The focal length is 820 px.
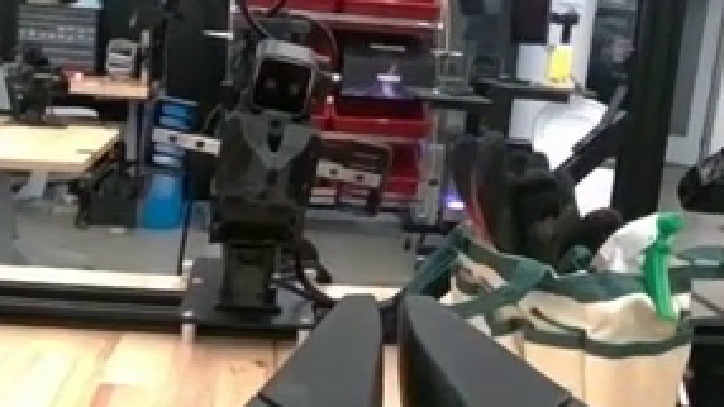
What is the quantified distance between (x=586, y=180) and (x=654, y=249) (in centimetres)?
25.3

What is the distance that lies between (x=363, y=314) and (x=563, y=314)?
1.557 ft

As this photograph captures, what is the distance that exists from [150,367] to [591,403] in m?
0.354

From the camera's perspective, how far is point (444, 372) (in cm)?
8.2

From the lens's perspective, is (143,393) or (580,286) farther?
(143,393)

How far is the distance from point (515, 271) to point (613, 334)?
7.7 cm

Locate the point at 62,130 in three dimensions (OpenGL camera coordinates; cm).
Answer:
(-93.7, 22.9, -250.1)

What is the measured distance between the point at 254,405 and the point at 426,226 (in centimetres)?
457.6

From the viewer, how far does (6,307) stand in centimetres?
74.7

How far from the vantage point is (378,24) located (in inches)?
184.93

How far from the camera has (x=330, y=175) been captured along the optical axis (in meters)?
0.632

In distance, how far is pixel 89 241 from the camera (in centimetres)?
368.0

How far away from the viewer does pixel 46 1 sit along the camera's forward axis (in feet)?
15.681

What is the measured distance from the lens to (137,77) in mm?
4492

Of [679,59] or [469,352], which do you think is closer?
[469,352]

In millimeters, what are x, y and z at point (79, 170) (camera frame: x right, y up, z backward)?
(-703, 82, -1999)

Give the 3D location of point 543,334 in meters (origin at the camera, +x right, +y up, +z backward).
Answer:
(0.121, -0.089, -0.560)

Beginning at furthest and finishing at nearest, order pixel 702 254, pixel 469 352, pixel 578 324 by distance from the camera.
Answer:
pixel 702 254 → pixel 578 324 → pixel 469 352

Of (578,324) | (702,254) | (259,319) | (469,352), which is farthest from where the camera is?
(259,319)

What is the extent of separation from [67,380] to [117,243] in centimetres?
321.2

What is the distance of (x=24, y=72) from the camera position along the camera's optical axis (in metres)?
2.606

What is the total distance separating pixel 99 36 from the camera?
4.775 metres

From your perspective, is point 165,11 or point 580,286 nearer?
point 580,286
